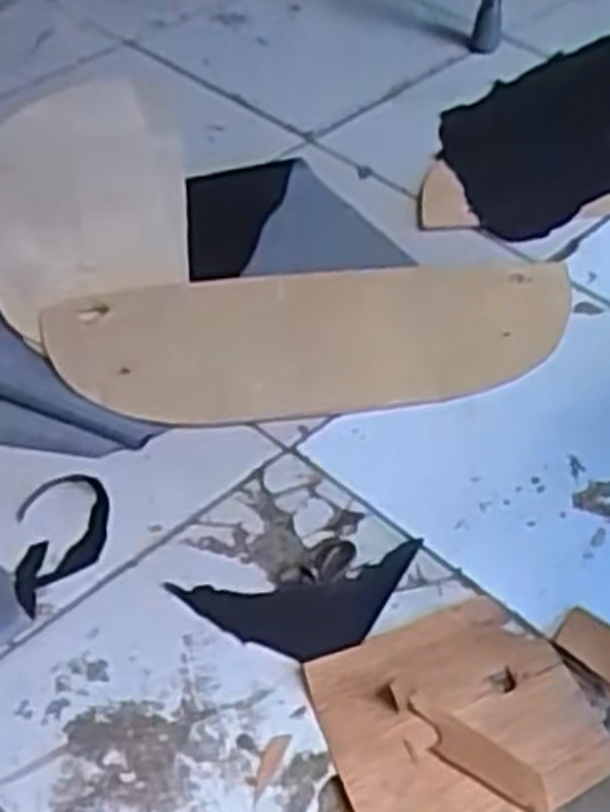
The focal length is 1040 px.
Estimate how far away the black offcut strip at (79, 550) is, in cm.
70.6
